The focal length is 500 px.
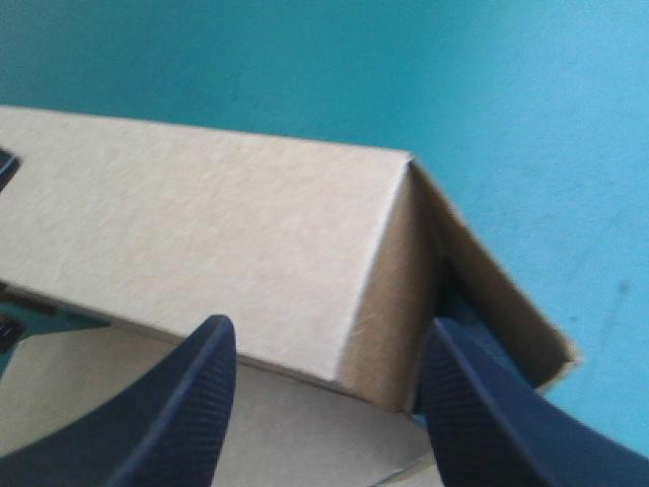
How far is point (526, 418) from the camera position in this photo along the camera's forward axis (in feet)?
0.255

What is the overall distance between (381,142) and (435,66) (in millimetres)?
85

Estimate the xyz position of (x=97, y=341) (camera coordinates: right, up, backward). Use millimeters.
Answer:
(-199, -107, -447)

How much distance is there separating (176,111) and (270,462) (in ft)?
1.130

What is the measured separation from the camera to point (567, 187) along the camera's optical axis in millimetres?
373

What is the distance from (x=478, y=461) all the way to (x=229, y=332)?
0.057 metres

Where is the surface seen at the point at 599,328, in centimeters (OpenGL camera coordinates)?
(18.3, -7.2, -33.4)

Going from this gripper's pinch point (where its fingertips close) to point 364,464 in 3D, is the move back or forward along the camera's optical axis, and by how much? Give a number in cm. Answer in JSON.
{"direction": "forward", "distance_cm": 22.5}

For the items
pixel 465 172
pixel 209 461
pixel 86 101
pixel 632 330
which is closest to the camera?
pixel 209 461

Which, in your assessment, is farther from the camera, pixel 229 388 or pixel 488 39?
pixel 488 39

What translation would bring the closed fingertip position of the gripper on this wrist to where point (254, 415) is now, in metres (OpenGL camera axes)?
(-0.053, -0.116, -0.258)

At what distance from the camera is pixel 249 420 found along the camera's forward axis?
1.249ft

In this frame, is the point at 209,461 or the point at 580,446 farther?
the point at 209,461

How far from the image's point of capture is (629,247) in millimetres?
346

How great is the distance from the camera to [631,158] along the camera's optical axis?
36.6cm

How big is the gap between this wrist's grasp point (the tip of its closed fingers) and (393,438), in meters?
0.258

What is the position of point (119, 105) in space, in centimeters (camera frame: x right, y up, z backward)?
(-22.1, 12.5, -54.7)

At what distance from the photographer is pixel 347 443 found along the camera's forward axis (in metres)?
0.355

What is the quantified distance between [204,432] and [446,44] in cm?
42.6

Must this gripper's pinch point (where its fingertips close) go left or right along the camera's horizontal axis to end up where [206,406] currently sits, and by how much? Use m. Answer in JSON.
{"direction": "left", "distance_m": 0.024}

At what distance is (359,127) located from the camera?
0.446 m

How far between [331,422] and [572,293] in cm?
19.1

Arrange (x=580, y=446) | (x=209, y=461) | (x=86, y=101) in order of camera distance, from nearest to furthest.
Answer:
(x=580, y=446) → (x=209, y=461) → (x=86, y=101)

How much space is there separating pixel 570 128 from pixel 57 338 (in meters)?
0.473

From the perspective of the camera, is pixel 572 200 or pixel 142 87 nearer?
pixel 572 200

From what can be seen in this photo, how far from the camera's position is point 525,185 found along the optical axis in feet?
1.257

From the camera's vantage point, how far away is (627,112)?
0.379 m
